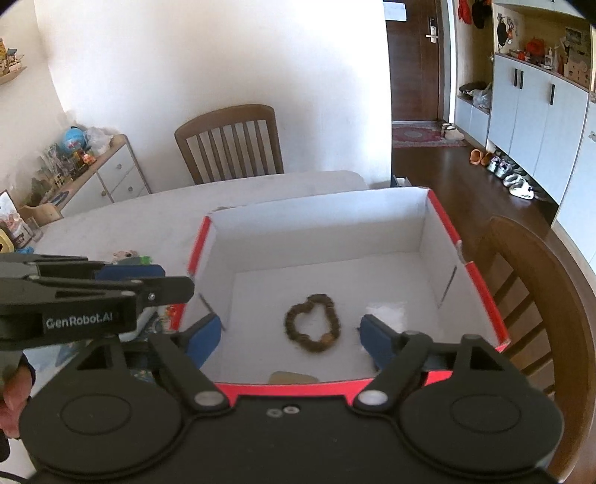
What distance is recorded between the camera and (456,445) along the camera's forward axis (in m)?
0.037

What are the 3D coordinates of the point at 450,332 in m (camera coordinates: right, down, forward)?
(0.175, 0.086, 0.262)

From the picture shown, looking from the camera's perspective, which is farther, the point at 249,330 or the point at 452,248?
the point at 249,330

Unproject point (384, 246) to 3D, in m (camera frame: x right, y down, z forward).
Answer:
(0.126, -0.010, 0.365)

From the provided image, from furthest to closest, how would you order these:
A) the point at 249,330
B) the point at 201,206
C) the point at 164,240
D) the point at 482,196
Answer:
the point at 482,196, the point at 201,206, the point at 164,240, the point at 249,330

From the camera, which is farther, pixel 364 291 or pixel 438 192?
pixel 438 192

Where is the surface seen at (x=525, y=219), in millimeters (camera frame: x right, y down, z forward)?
(1572, -231, 1364)

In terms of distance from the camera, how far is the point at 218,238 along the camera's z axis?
35.0 centimetres

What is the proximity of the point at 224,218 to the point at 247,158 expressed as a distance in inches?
38.07

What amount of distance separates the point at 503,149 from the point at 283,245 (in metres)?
2.298

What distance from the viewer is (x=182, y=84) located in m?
0.991

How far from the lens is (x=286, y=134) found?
46.95 inches

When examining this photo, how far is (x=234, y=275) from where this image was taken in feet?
1.306

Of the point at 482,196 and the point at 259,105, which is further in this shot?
the point at 482,196

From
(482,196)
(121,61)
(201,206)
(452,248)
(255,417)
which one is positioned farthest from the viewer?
(482,196)

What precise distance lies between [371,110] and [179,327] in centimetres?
121.3

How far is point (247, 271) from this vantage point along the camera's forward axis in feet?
1.308

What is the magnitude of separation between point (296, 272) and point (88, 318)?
0.988 feet

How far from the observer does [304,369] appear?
28.4 centimetres

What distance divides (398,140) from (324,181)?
2150 mm

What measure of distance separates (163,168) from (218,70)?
1.939ft

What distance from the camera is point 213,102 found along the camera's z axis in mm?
1071

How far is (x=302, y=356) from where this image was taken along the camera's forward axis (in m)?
0.295
